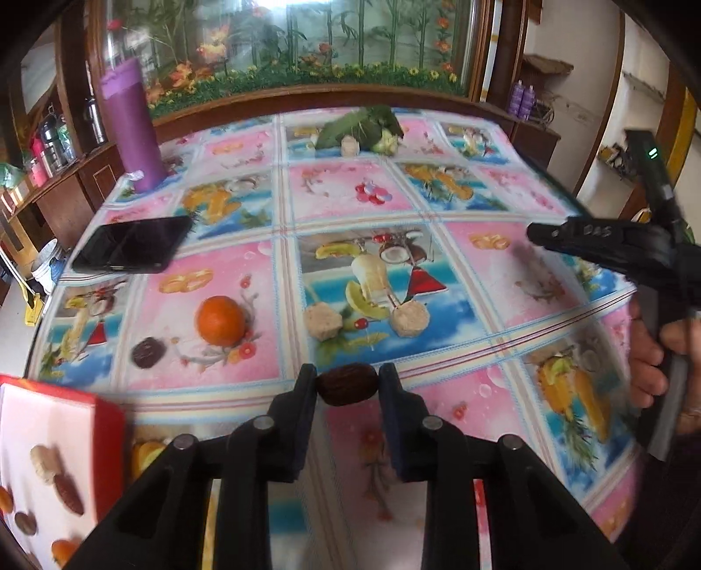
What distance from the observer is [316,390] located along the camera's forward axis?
11.6 cm

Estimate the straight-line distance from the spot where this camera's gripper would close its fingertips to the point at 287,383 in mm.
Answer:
46

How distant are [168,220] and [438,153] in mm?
407

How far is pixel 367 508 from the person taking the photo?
11.3cm

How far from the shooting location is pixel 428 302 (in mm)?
195

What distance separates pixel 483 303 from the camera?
197 millimetres

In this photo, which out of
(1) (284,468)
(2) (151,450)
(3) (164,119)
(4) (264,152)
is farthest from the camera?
(3) (164,119)

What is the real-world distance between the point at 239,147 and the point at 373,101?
0.906 meters

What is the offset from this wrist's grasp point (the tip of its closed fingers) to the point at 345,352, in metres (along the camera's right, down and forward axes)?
(0.000, -0.003, 0.040)

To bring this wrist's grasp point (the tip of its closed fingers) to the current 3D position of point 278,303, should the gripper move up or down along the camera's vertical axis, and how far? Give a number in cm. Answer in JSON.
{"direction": "up", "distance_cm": 3.4}

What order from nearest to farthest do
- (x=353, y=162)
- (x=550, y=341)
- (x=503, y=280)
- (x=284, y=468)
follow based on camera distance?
(x=284, y=468) < (x=550, y=341) < (x=503, y=280) < (x=353, y=162)

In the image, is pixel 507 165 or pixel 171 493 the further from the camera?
pixel 507 165

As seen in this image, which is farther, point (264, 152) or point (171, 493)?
point (264, 152)

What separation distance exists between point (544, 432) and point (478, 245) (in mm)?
180

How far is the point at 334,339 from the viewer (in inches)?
6.91

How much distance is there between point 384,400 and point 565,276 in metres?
0.267

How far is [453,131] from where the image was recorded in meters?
0.417

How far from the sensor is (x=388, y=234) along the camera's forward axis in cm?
23.8

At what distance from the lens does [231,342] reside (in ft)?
0.521

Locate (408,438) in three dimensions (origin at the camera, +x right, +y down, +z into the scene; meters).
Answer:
(0.019, 0.042, 0.073)

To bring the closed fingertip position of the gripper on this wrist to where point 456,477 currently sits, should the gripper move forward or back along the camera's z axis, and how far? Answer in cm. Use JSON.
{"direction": "back", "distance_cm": 7.6}

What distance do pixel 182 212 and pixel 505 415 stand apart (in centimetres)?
36.8

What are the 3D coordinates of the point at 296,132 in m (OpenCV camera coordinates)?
(-0.085, -0.287, 0.385)

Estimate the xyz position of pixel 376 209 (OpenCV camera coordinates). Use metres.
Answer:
(0.030, -0.094, 0.262)

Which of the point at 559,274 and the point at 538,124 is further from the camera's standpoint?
the point at 538,124

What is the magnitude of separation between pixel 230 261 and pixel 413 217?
17.9 centimetres

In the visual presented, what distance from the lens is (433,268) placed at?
8.51 inches
